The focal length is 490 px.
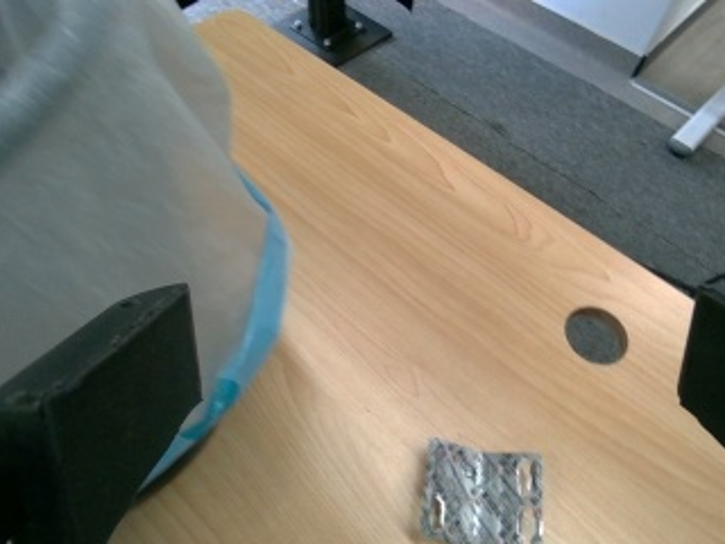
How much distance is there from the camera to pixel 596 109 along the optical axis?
1.450 meters

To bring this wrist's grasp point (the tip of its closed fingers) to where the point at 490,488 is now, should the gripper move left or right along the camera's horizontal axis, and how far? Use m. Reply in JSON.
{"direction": "right", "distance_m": 0.067}

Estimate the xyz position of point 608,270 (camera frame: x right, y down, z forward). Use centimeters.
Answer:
(21.1, -0.1, 40.9)

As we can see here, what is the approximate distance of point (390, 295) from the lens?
39.5cm

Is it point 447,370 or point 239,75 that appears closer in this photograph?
point 447,370

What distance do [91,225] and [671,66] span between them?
6.336 ft

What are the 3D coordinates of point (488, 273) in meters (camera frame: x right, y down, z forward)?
(0.106, 0.001, 0.407)

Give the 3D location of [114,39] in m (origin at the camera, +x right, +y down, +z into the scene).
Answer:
(-0.065, -0.061, 0.133)

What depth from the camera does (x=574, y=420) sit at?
0.341 m

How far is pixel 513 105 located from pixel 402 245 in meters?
1.220

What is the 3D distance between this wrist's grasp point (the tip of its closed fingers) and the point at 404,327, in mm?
272

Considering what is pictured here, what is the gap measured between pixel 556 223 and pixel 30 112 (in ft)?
1.341

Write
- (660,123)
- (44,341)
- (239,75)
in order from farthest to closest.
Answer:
(660,123) > (239,75) > (44,341)

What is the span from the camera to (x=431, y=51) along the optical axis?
5.238 feet

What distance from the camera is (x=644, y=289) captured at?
0.399 meters

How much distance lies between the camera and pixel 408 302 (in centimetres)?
39.2

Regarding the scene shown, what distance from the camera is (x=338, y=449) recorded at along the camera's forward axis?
0.331m

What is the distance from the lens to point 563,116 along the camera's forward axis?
1.433 meters

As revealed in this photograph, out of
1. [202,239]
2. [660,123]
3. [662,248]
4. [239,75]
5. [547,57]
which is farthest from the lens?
[547,57]

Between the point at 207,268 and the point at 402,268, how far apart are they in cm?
23.7

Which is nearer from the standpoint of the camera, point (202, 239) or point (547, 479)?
point (202, 239)

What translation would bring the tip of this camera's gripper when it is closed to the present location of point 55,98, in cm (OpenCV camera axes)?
(-8.6, -4.8, 0.5)

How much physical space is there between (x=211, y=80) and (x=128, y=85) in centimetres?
5.9

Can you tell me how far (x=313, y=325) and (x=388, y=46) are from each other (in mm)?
1461

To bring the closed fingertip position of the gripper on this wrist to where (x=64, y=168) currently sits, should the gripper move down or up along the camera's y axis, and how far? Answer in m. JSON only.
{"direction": "up", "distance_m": 0.033}

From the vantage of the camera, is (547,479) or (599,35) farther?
(599,35)

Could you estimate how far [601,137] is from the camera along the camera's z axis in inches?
54.58
